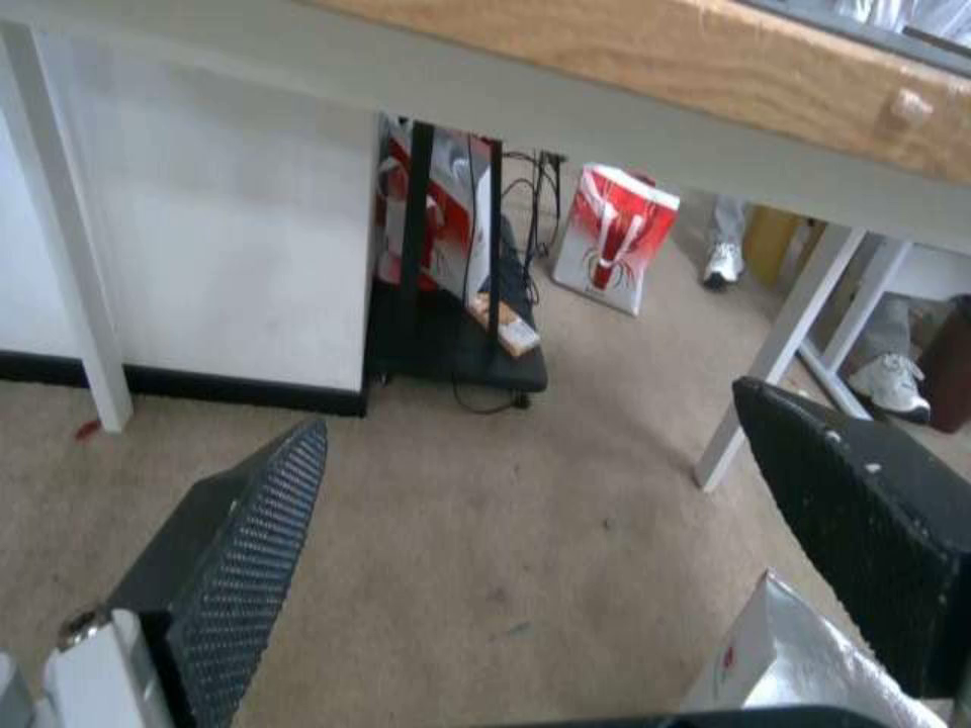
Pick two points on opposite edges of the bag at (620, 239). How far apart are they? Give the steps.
Physical size ≈ 27.3 cm
Opposite edges: (568, 219), (655, 253)
Size in the image = sqrt((655 - 568)^2 + (253 - 219)^2) = 93 px
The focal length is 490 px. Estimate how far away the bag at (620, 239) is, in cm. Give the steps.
Distance = focal length * physical size / size in the image = 490 * 27.3 / 93 = 143.8 cm
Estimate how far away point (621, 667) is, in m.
0.828
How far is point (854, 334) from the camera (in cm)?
151.5
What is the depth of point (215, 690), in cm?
8.0
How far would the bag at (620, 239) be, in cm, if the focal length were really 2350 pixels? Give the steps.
Distance = focal length * physical size / size in the image = 2350 * 27.3 / 93 = 689.8 cm
